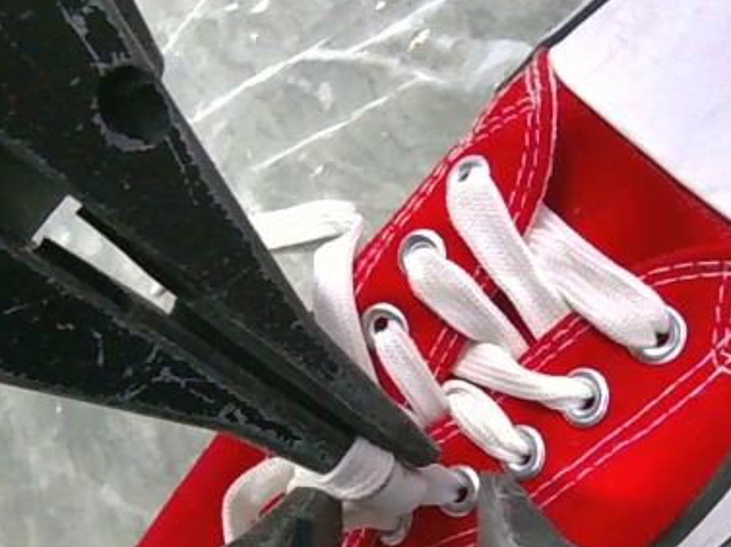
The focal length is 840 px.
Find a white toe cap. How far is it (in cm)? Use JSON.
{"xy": [720, 63], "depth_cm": 13.4}
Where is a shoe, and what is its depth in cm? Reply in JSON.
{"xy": [623, 301], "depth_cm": 13.9}
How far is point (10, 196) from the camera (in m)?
0.091
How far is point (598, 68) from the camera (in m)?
0.145
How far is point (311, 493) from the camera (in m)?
0.131
